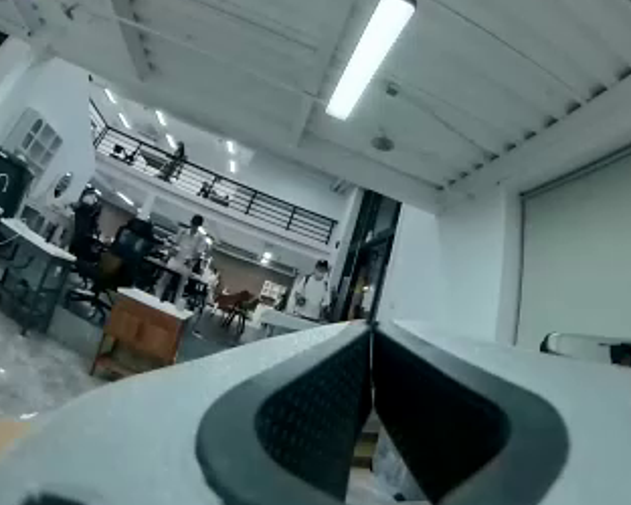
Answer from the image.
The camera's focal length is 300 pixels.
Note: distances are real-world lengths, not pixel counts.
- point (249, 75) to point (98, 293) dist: 2730 millimeters.
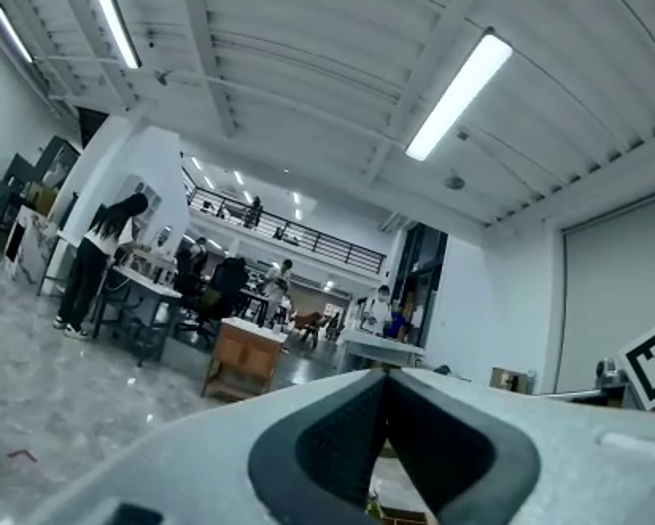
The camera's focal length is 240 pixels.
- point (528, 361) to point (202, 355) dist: 3331 millimeters.
